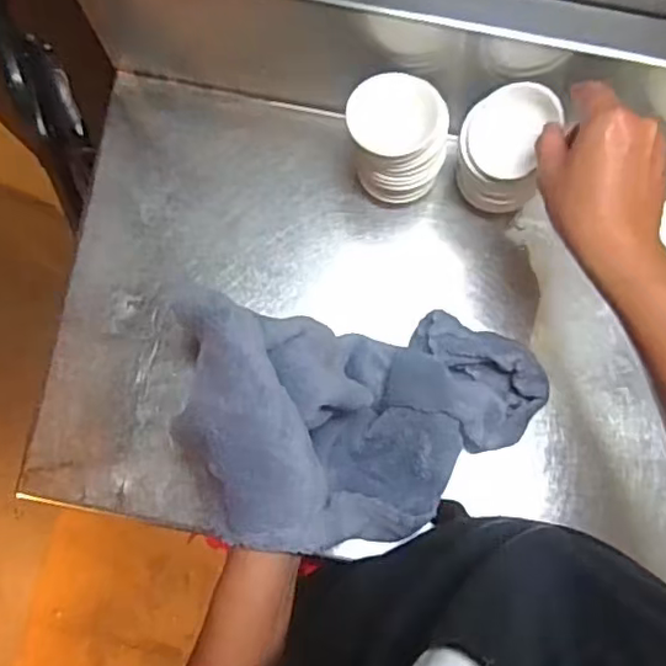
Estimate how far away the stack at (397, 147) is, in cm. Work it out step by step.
Endpoints: (397, 72), (397, 207)
Actual size: about 11.5 cm
Apparent size = 207 - 72 = 135 px
Focal length: about 710 px
Distance from the camera = focal length * actual size / apparent size = 710 * 11.5 / 135 = 60.5 cm
